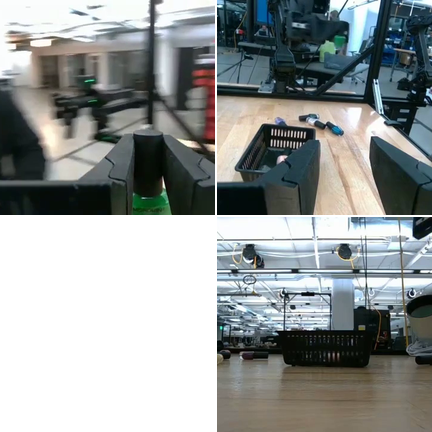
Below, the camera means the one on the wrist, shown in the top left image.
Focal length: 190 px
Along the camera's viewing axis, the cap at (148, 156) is 90 millimetres out.
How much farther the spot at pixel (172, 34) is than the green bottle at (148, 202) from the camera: 4394 millimetres.
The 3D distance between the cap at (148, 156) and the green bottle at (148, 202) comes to 21 millimetres.
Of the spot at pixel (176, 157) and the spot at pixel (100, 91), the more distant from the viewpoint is the spot at pixel (100, 91).
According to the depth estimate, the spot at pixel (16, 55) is 5129 millimetres from the camera.
